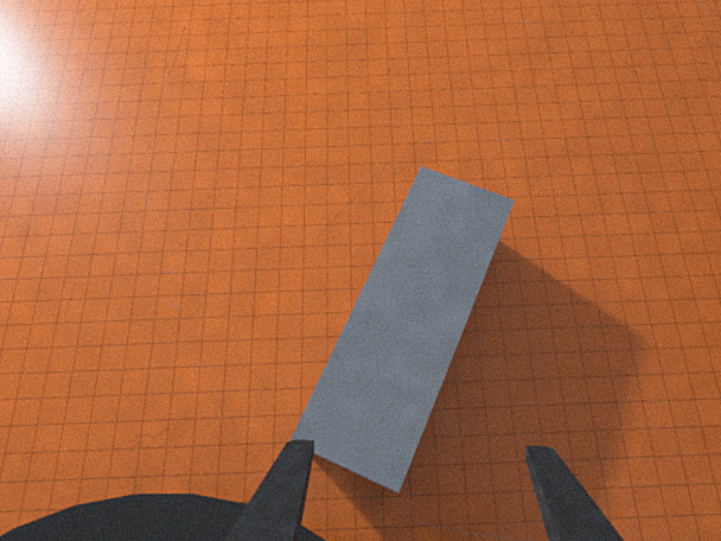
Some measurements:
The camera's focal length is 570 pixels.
Q: Looking at this photo, is the block at (x=404, y=329) farther from the camera than the spot at (x=661, y=69)? Yes or no?
A: No.
Q: Please tell me the depth of the spot at (x=18, y=51) as seen from the camera. [mm]
A: 347
Q: How far away from the viewer does the spot at (x=27, y=515) sit? [mm]
A: 249
Q: Which sits further from the lens, the spot at (x=257, y=102) or the spot at (x=174, y=473)?
A: spot at (x=257, y=102)
Q: Order the spot at (x=544, y=0) and the spot at (x=302, y=231) by distance to the camera: which is closest?
A: spot at (x=302, y=231)
Q: what's the real distance the block at (x=404, y=329) to the spot at (x=661, y=69)
[mm]
A: 230
